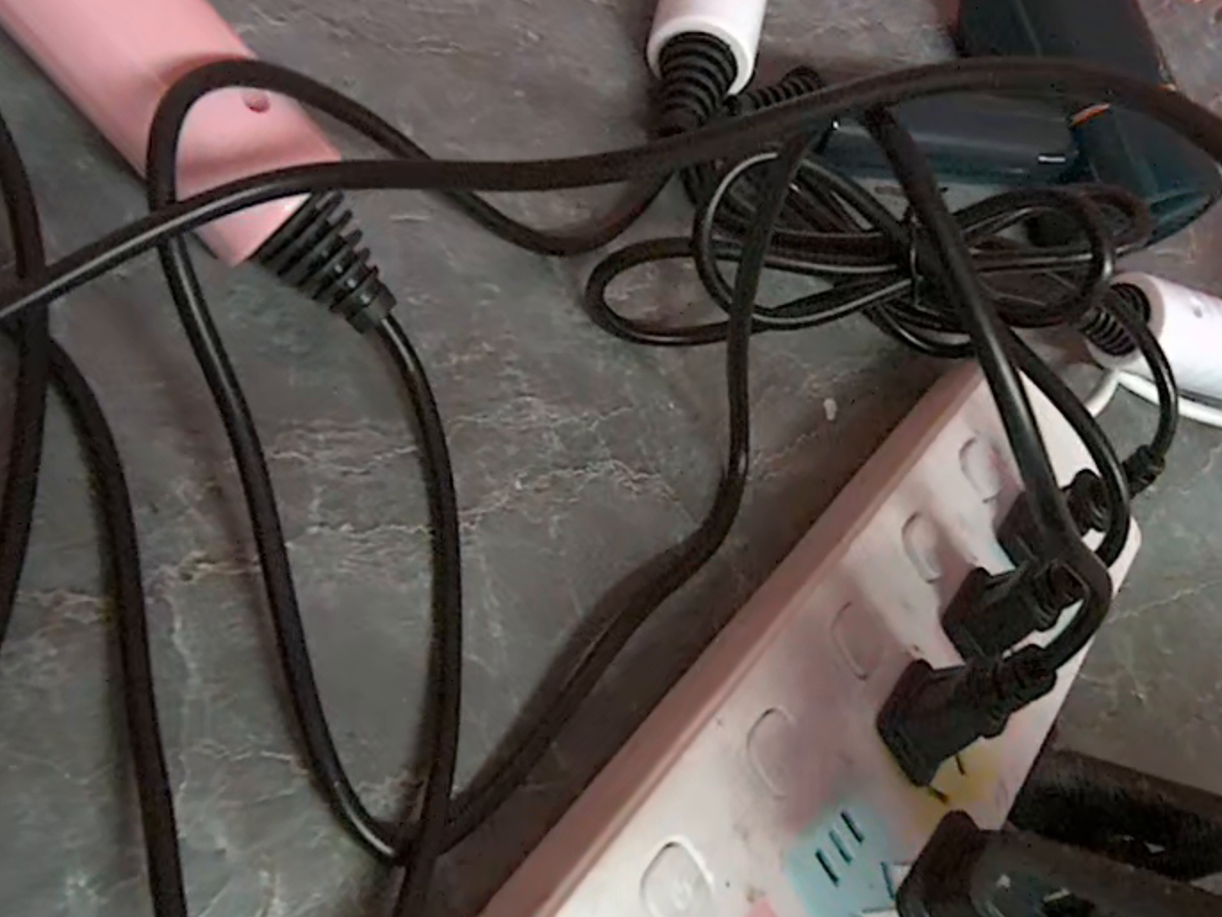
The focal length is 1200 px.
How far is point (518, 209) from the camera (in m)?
0.32
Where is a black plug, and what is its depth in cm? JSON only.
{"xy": [942, 709], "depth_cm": 28.0}
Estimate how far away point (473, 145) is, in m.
0.32
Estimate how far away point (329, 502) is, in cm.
25.4
